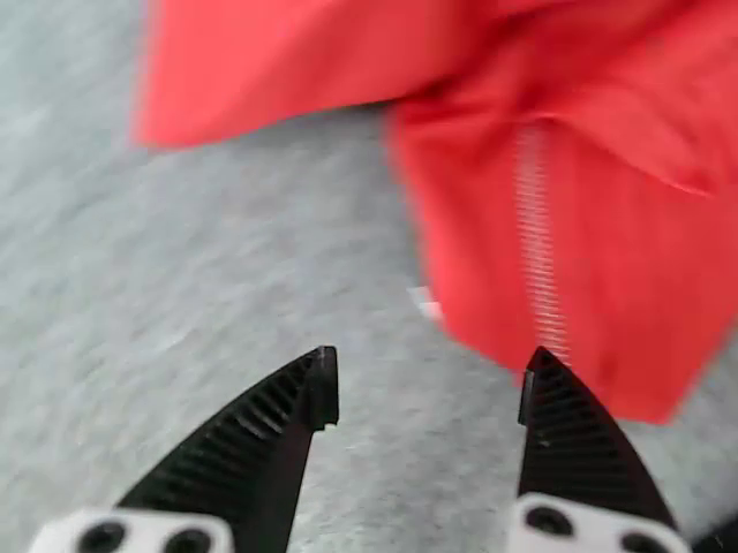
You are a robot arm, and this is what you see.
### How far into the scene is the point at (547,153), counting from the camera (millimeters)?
I'd estimate 188 mm.

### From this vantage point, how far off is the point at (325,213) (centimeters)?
The point at (325,213) sits about 19.6 cm away.

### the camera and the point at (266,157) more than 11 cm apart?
yep

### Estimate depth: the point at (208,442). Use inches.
I'd say 3.7 in.

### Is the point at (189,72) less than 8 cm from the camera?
nope

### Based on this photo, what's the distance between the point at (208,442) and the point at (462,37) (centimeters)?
Somewhere around 15.0 cm.

